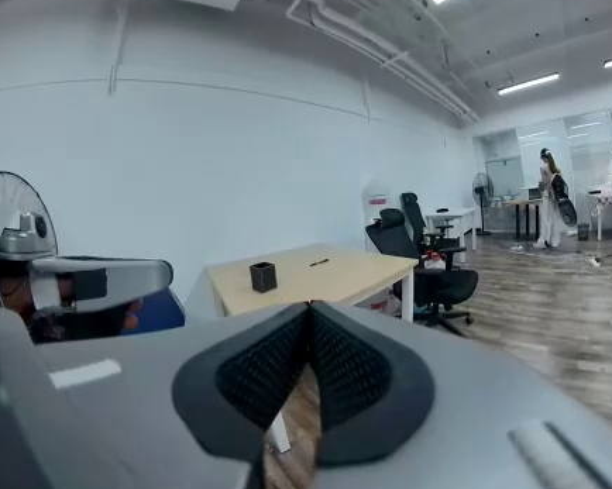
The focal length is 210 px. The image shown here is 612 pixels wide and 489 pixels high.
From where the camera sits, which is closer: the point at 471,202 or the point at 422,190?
the point at 422,190

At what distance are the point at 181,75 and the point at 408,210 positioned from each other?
2827mm

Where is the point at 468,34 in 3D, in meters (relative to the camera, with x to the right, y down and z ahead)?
(2.700, -3.231, 1.846)

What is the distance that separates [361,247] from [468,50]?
4.148 metres

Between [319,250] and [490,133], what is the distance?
4.998 m

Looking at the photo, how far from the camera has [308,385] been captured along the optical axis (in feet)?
4.199

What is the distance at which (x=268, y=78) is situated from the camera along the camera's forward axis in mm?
1529

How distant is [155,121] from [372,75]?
8.884ft

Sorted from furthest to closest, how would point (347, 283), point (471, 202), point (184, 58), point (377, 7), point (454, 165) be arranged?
point (471, 202), point (454, 165), point (377, 7), point (184, 58), point (347, 283)

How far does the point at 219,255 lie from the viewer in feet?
5.006

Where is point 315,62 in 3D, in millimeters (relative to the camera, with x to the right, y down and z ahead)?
(94, -1929, 1757)

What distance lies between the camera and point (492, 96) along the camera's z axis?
307.6 centimetres

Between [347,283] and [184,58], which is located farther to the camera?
[184,58]

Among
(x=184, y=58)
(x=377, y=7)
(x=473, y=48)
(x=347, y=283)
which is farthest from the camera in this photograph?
(x=473, y=48)

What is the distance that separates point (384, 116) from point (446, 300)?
237.2 cm

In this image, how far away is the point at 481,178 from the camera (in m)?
3.748

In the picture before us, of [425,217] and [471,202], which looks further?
[471,202]

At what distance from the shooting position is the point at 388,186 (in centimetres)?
205.9

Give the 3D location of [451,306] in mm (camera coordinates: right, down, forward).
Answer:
(1104, 517, 1462)

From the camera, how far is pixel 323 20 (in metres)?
1.245

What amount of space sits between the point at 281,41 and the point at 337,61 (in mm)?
763

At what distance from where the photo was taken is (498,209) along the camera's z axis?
3641 mm

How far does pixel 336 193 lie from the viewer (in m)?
2.047
